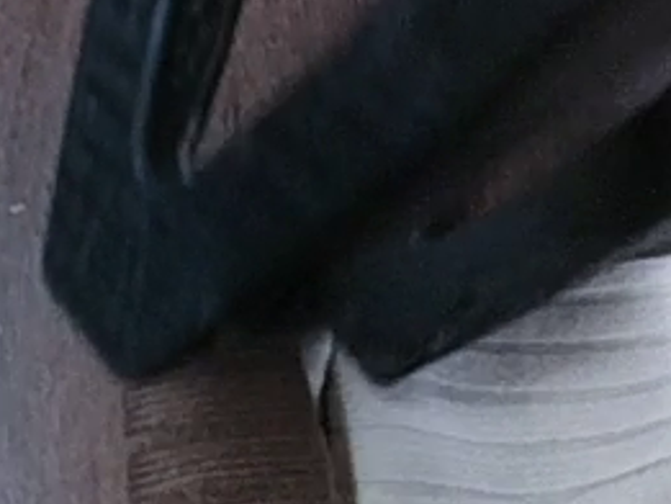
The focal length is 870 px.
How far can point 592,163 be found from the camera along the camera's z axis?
0.090 meters

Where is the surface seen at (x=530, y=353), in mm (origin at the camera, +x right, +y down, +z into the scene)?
(28, 14, 120)

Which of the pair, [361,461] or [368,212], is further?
[361,461]

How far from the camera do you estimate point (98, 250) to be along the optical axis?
6.4 cm

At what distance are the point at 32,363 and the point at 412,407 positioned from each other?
0.163 feet

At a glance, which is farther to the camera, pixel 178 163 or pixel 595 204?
pixel 595 204

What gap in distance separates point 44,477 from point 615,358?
0.081 meters

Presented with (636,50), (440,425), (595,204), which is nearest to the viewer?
(636,50)

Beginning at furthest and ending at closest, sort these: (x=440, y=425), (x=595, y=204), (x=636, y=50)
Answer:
(x=440, y=425) > (x=595, y=204) > (x=636, y=50)

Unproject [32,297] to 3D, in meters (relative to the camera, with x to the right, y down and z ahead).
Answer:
(-0.039, 0.006, 0.109)

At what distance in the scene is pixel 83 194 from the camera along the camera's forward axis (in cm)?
6.5

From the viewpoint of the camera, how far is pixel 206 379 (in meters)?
0.095

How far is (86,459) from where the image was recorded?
104 mm

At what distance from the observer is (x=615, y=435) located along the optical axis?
0.120 meters

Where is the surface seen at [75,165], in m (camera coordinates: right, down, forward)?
(-0.020, -0.007, 0.065)

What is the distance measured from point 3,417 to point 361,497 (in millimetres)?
46

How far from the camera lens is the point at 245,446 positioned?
3.70 inches

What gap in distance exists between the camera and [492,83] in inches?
1.77

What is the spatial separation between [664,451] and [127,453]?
77 millimetres

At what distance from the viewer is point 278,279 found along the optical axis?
0.187 ft

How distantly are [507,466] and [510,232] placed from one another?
1.42 inches

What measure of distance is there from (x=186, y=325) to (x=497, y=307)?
0.046 metres

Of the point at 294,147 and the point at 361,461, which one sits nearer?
the point at 294,147
